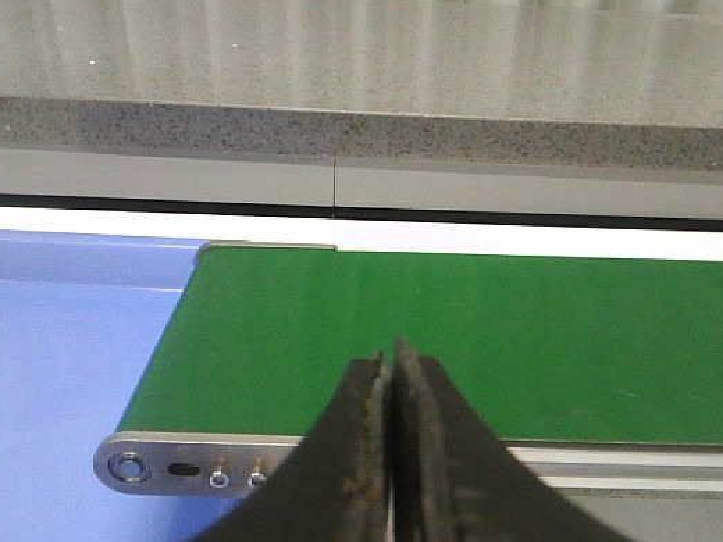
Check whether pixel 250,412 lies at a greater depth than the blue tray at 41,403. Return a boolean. False
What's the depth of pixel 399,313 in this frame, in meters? 0.341m.
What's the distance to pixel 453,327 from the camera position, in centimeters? 33.1cm.
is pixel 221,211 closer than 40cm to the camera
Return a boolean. False
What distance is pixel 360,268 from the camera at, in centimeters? 37.7cm.
